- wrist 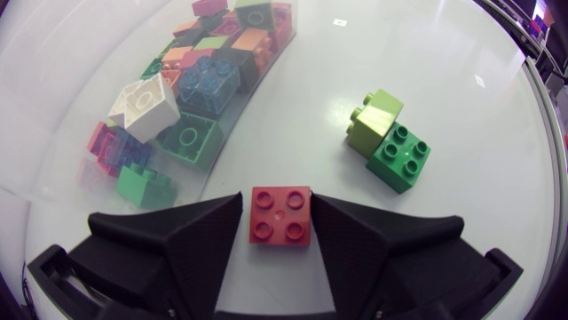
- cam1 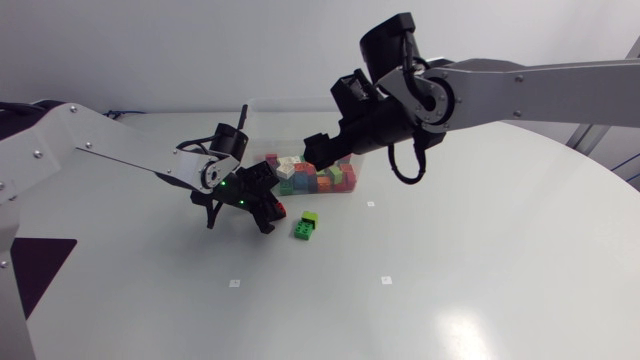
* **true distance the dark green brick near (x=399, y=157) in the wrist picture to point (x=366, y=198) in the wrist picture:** 3.2cm
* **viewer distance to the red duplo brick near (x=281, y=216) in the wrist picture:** 10.1cm
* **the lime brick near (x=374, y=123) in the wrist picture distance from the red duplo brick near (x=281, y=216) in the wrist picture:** 7.1cm
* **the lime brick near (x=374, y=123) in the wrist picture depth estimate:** 10.1cm
